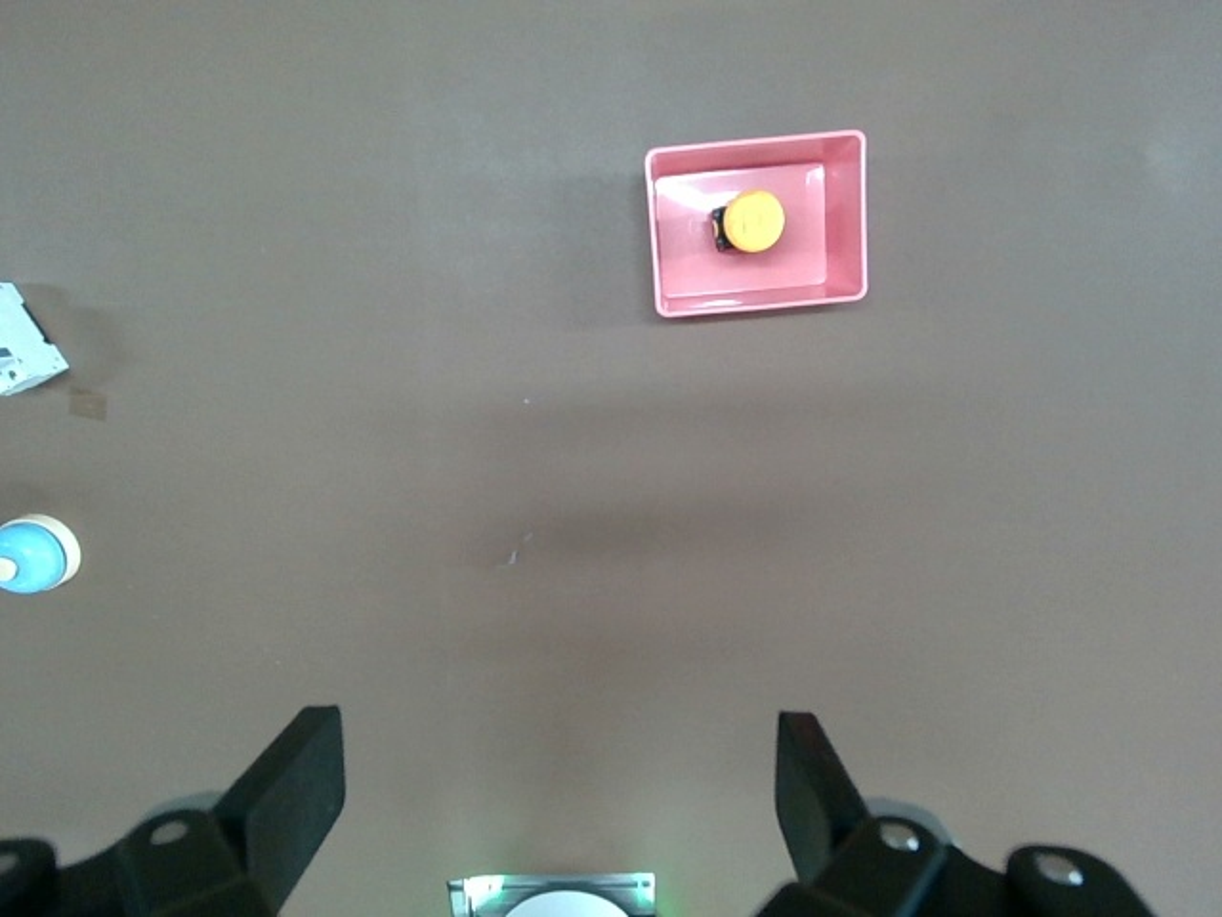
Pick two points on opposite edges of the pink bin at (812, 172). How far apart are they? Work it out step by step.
Physical span ≈ 15.3 cm
Edge pixels: (651, 234), (864, 215)
Span in the image = √((864 − 651)² + (234 − 215)²) = 214 px
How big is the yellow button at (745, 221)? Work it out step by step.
Physical span ≈ 4.0 cm
Edge pixels: (722, 221), (783, 221)
Span in the image = 783 − 722 = 61 px
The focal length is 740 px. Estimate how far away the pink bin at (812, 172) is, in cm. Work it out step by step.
Depth = focal length × physical span ÷ span in the image = 740 × 15.3 ÷ 214 = 52.9 cm
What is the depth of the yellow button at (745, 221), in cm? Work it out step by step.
Depth = focal length × physical span ÷ span in the image = 740 × 4.0 ÷ 61 = 48.5 cm
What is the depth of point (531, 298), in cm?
56.8
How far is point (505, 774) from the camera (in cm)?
67.1
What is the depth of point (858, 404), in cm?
59.0
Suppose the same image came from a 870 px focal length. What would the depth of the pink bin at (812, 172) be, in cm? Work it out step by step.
Depth = focal length × physical span ÷ span in the image = 870 × 15.3 ÷ 214 = 62.2 cm
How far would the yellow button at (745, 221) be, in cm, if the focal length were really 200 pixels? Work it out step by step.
Depth = focal length × physical span ÷ span in the image = 200 × 4.0 ÷ 61 = 13.1 cm
